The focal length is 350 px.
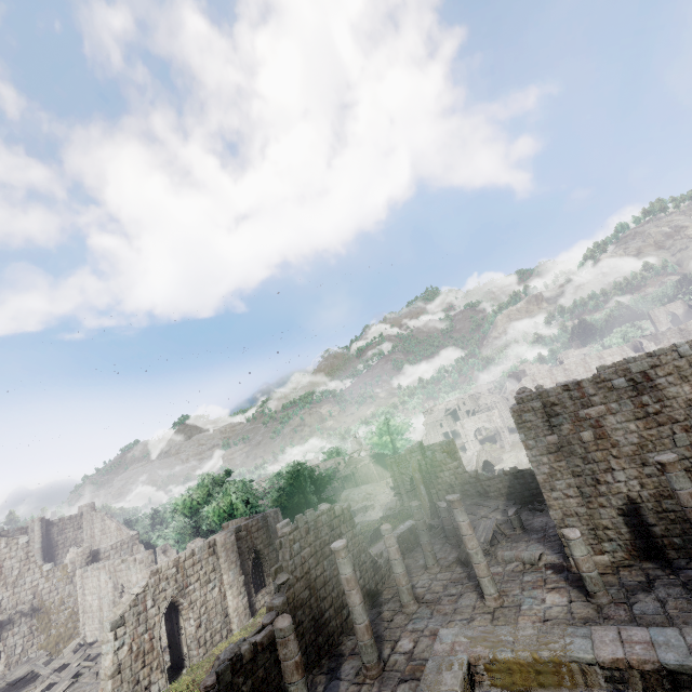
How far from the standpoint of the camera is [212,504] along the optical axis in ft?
116

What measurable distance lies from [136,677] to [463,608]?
17078mm

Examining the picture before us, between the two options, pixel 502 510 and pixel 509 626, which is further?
pixel 502 510

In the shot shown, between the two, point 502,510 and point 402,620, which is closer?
point 402,620

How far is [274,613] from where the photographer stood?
40.0 ft

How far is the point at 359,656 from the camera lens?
12.4 m

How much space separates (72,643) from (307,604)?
99.2 feet

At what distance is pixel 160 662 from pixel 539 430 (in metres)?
22.9

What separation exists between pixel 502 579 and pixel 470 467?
33.6m

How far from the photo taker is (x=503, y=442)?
6034cm

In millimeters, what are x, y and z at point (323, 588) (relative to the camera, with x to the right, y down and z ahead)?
(-918, 10058, 14336)

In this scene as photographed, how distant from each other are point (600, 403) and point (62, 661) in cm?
3850

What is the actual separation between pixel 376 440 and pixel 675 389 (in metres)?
67.6

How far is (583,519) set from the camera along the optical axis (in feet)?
45.0

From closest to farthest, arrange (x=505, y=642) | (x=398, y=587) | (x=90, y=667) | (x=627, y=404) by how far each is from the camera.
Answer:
(x=505, y=642), (x=627, y=404), (x=398, y=587), (x=90, y=667)

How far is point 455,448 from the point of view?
36594 mm

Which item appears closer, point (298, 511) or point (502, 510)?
point (502, 510)

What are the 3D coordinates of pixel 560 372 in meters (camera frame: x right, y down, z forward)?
(35.16, 4.34, 56.69)

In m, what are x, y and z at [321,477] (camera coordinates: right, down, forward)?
(-2.59, 14.00, 36.88)

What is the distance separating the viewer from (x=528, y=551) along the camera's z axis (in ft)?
50.0

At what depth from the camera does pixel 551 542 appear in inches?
643

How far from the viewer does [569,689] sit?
29.0 ft

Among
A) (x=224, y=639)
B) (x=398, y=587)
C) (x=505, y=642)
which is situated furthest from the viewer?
(x=224, y=639)
